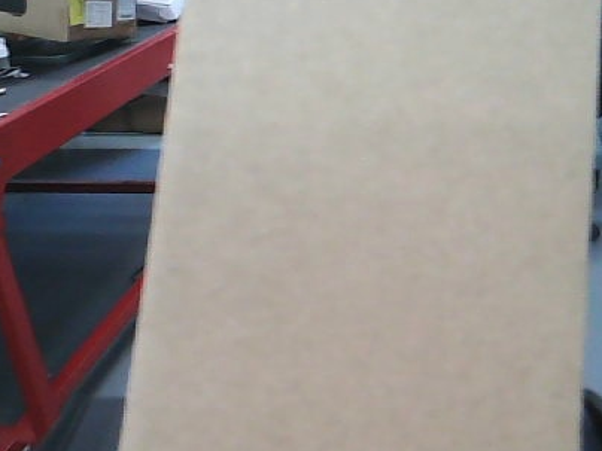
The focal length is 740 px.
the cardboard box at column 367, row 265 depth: 3.1 in.
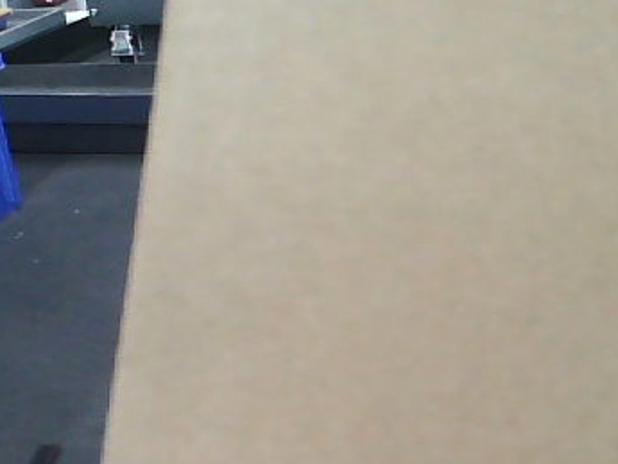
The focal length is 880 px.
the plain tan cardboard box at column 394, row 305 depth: 3.3 in.
